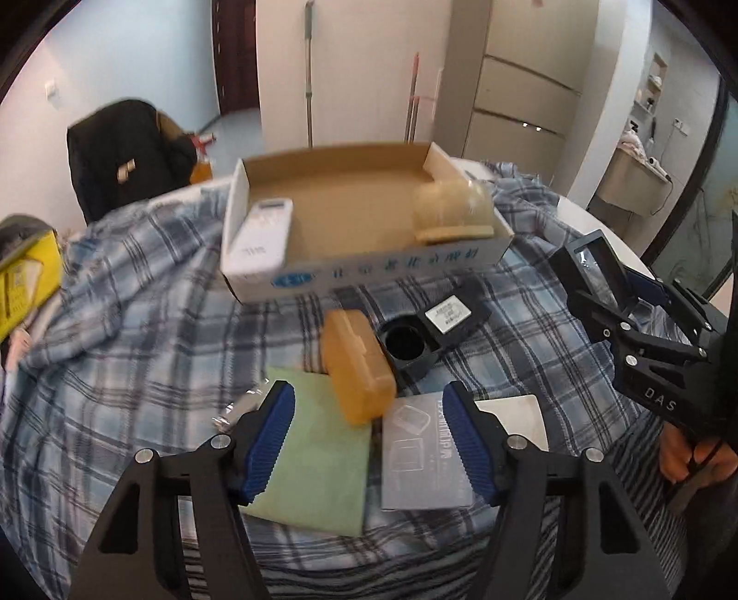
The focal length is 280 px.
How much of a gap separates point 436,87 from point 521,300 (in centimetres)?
148.6

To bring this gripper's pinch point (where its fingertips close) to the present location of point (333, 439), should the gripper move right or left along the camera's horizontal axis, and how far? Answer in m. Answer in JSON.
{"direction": "left", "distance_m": 0.020}

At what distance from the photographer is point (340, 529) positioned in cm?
11.5

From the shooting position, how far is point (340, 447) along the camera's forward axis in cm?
14.5

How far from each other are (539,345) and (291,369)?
19.2 cm

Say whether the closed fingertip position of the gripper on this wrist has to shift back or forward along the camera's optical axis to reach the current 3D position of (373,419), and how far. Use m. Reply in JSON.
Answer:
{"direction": "forward", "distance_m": 0.028}

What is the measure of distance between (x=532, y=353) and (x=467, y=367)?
0.204 ft

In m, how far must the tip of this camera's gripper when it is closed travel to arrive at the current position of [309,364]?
0.06

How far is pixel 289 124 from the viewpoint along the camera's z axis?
1.22 m

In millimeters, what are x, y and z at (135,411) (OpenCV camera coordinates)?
(-164, 70, 140)

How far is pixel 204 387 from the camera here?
0.536 feet

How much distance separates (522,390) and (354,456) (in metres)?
0.13

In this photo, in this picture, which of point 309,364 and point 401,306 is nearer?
point 309,364

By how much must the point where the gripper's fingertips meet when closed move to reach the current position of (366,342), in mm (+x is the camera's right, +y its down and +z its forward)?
(-1, -19, 14)

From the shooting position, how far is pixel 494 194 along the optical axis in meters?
0.31

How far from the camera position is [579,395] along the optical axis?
0.575ft

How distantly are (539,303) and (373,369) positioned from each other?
0.18 meters

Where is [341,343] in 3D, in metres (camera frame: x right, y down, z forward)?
(-0.014, 0.016, 0.145)

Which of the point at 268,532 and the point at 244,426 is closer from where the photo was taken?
the point at 244,426

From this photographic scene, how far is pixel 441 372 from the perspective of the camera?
7.26 inches

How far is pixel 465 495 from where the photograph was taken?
108 millimetres

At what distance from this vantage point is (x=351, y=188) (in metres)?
0.30

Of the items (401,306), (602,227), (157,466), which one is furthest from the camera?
(602,227)

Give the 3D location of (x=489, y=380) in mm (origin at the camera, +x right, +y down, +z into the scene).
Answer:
(84, 48, 182)

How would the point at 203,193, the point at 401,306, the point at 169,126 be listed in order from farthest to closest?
the point at 169,126
the point at 203,193
the point at 401,306

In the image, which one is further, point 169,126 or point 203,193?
point 169,126

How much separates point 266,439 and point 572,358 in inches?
9.37
